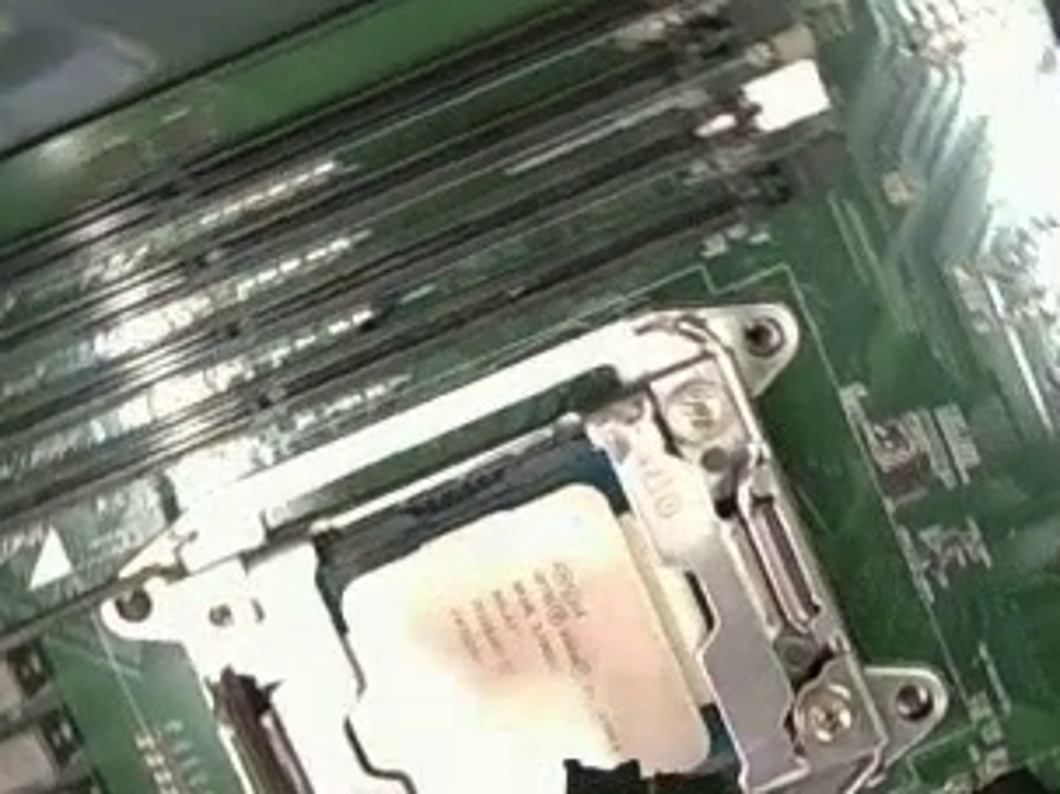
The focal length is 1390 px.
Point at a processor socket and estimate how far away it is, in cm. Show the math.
Position in the image: (554, 564)
Edges: (240, 769), (808, 542)
Span in pixels = √((808 - 240)² + (769 - 542)²) = 612 px
True span ≈ 8.4 cm
Distance from the camera = focal length × true span / span in pixels = 1390 × 8.4 / 612 = 19.1 cm
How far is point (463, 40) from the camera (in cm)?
18.6
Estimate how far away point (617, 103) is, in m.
0.186
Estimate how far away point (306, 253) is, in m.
0.188
